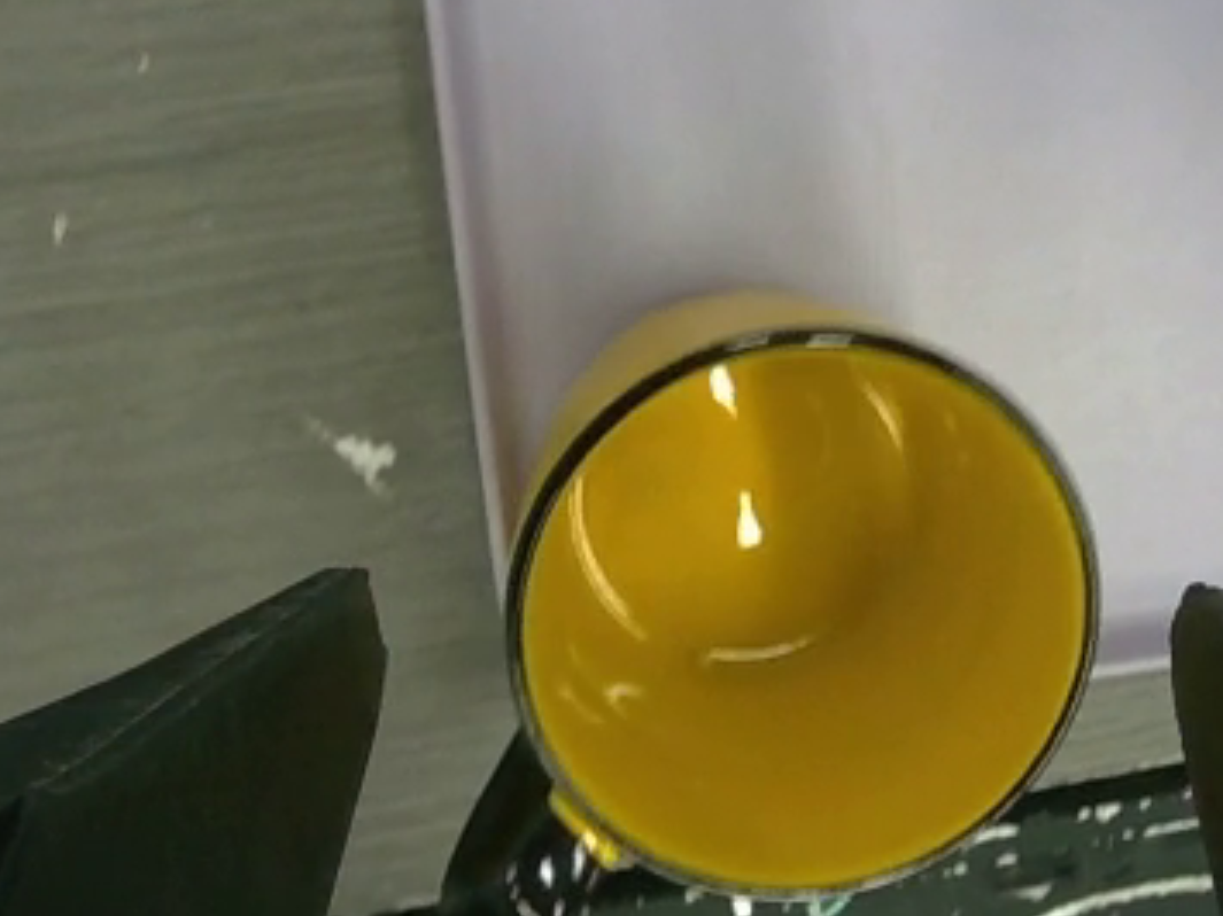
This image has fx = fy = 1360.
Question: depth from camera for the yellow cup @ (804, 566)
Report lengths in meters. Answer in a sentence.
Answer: The yellow cup @ (804, 566) sits 0.278 meters from the camera.

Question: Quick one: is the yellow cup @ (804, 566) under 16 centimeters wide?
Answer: Yes

